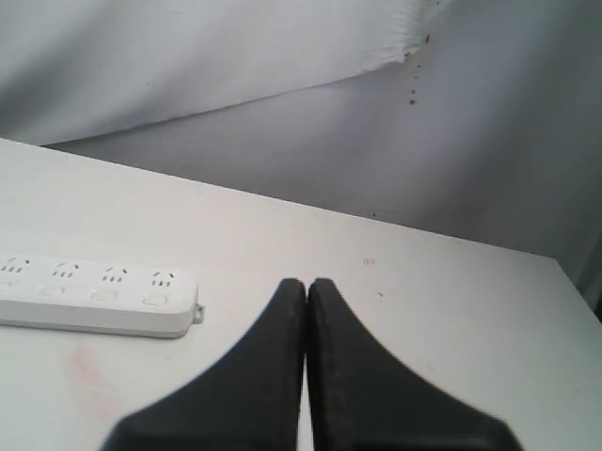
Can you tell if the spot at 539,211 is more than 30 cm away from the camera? yes
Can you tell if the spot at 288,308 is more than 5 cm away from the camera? yes
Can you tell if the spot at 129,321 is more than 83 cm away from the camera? no
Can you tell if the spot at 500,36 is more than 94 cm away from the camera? no
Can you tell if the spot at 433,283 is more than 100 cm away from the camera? no
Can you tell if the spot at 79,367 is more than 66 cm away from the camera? no
